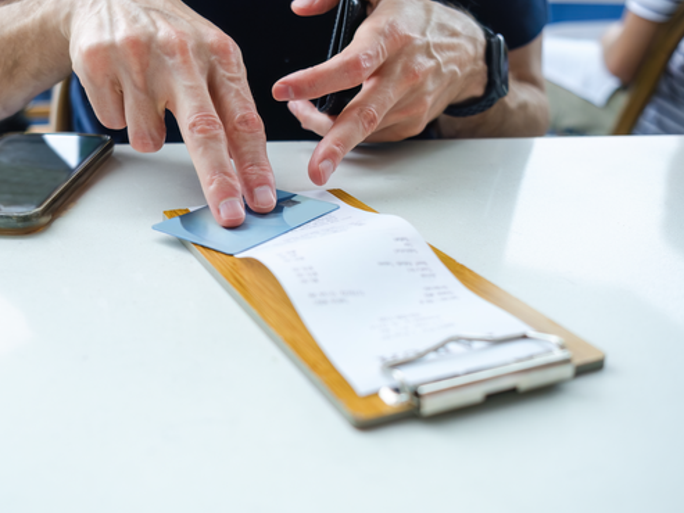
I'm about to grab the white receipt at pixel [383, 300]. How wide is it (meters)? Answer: 0.065 meters
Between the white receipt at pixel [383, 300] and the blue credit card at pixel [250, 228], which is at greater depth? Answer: The blue credit card
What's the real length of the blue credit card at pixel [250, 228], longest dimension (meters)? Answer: 0.092 meters
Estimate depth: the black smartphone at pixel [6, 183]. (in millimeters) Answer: 430 millimeters
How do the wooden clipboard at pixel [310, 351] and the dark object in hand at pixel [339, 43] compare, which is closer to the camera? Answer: The wooden clipboard
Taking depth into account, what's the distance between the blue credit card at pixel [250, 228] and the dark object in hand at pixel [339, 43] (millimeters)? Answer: 162 millimeters
